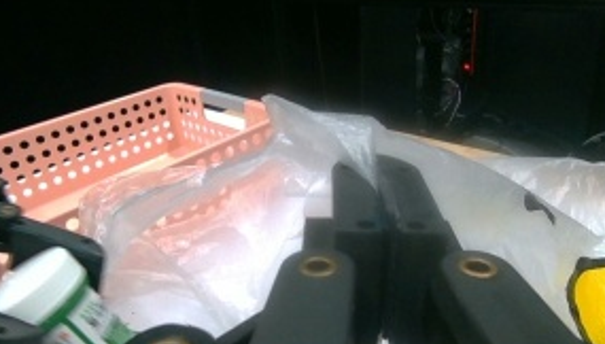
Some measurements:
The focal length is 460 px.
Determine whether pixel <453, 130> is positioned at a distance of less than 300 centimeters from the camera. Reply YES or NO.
YES

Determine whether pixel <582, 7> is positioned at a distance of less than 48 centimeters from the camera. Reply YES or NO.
NO

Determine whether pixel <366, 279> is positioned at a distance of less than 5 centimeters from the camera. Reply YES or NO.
NO

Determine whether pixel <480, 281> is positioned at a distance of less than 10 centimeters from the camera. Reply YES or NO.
YES

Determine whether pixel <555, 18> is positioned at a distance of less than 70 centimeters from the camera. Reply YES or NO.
NO

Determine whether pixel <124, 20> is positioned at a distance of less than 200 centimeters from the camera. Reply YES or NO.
YES

